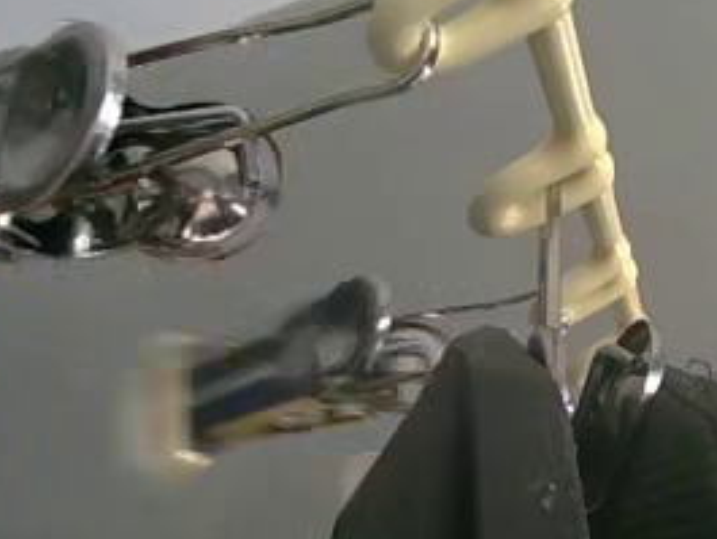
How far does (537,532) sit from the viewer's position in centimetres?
6.5

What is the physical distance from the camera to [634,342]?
0.101 m

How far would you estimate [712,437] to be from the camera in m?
0.076

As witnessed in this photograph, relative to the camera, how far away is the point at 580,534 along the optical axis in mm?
66

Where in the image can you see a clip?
(558, 320)
